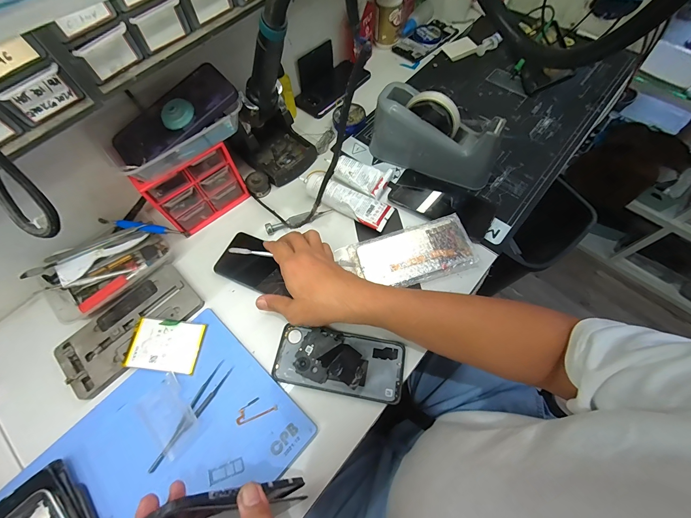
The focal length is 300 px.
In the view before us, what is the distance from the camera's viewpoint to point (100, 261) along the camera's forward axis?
0.44 m

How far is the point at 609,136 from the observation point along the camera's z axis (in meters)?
1.00

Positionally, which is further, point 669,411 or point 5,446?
point 5,446

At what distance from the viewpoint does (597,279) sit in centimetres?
126.1

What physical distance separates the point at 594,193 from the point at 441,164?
0.98 m

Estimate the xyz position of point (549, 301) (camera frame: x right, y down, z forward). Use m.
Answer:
(0.827, 0.172, 1.225)

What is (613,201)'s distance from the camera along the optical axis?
3.532 ft

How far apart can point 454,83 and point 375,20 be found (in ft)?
0.70

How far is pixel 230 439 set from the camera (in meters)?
0.35

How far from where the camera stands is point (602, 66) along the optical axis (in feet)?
2.03

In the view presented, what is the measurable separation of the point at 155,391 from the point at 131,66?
358mm

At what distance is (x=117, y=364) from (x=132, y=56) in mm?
354

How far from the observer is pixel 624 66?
2.023 feet

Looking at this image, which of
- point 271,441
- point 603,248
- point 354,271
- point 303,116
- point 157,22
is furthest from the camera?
point 603,248

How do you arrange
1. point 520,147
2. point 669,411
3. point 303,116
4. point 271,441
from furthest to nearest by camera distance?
point 303,116 > point 520,147 > point 271,441 > point 669,411

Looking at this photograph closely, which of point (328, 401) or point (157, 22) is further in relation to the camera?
point (328, 401)

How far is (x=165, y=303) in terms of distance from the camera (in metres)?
0.42

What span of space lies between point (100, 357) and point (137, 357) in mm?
52

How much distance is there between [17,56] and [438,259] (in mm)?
455

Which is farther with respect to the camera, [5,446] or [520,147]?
[520,147]

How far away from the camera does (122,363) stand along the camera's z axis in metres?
0.39

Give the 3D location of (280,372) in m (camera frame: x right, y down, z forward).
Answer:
(-0.084, 0.145, 0.385)

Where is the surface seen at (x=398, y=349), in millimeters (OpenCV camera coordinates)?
(69, 119, 394)
